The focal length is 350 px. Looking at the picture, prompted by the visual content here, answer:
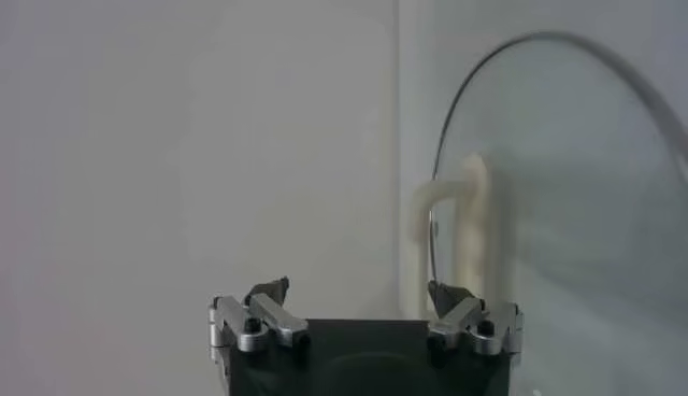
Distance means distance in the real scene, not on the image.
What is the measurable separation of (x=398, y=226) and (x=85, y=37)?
507mm

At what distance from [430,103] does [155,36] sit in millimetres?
385

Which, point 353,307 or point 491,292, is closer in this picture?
point 491,292

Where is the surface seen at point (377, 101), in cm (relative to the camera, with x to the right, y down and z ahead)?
(4.7, -14.2, 51.6)

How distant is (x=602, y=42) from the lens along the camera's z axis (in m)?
0.157

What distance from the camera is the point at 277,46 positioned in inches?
19.46

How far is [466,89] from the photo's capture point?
290mm

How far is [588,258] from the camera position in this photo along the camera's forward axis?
0.562ft

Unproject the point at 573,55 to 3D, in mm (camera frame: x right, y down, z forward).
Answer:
(113, -71, 173)

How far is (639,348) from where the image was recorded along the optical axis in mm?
148

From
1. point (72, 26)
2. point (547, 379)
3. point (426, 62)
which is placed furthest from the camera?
point (72, 26)

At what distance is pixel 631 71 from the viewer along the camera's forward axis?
0.144 m

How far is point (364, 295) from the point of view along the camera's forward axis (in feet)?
1.893

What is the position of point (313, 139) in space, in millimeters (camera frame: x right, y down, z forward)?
(-47, -88, 522)

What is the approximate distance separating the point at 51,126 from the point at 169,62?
18.7 cm

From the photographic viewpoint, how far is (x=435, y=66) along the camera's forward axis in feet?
1.183

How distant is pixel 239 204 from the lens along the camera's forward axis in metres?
0.535

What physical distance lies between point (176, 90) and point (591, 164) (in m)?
0.504

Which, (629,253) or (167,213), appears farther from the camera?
(167,213)

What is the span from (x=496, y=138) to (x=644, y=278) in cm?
13.1

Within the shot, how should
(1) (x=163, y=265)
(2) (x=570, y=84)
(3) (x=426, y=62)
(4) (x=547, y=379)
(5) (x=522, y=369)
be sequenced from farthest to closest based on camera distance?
(1) (x=163, y=265), (3) (x=426, y=62), (5) (x=522, y=369), (4) (x=547, y=379), (2) (x=570, y=84)

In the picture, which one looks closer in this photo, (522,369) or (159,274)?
(522,369)

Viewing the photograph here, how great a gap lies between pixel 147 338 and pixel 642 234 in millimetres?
650
